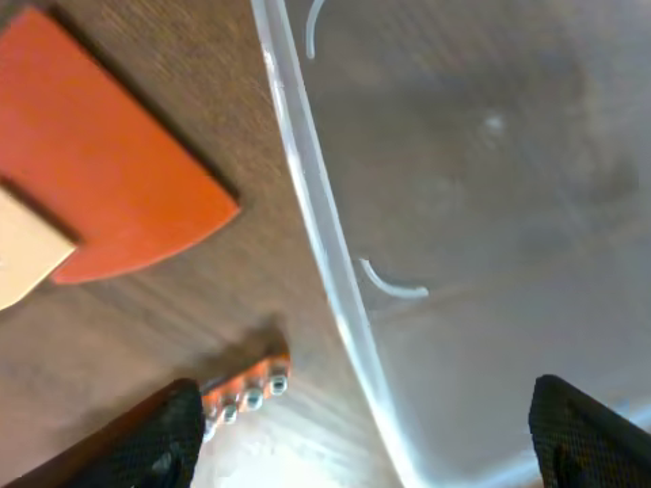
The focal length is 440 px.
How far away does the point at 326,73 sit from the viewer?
18.6 cm

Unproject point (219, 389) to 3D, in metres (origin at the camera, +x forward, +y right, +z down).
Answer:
(0.209, -0.049, 0.067)

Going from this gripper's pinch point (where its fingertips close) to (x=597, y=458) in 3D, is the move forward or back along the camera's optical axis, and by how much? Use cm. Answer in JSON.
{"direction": "back", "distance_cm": 3.0}

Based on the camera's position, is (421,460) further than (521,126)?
Yes

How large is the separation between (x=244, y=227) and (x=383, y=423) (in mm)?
133

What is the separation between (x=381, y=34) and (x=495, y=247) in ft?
0.384

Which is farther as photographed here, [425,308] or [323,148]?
[425,308]

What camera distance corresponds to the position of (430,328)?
0.750ft

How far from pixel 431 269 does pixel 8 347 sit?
19.0 cm

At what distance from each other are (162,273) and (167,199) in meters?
0.034

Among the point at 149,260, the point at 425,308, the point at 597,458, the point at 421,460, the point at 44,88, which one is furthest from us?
the point at 421,460

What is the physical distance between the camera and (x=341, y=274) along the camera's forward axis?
0.212 meters

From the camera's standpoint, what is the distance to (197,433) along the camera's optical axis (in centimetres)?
9.6

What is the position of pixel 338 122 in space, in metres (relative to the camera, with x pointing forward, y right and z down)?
(0.192, 0.006, -0.053)

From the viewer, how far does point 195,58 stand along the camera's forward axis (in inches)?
6.98

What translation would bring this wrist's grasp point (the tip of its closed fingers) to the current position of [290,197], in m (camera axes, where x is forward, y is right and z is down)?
(0.103, -0.024, -0.055)

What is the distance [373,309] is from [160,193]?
0.111 m

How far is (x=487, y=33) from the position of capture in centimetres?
19.1

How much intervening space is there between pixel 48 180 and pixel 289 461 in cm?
17.5

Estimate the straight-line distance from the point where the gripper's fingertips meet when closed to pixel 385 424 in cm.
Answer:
16.3

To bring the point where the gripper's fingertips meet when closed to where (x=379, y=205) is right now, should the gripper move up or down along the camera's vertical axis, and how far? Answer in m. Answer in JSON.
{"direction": "up", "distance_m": 0.052}

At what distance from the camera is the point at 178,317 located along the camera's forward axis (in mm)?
205

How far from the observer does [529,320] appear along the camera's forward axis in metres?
0.238

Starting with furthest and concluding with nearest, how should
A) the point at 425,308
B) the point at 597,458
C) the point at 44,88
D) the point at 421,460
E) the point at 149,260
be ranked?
the point at 421,460 → the point at 425,308 → the point at 149,260 → the point at 44,88 → the point at 597,458

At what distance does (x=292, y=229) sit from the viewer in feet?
0.664

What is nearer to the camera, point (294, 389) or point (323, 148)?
point (323, 148)

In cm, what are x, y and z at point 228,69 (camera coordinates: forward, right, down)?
(18.0, -3.8, -7.0)
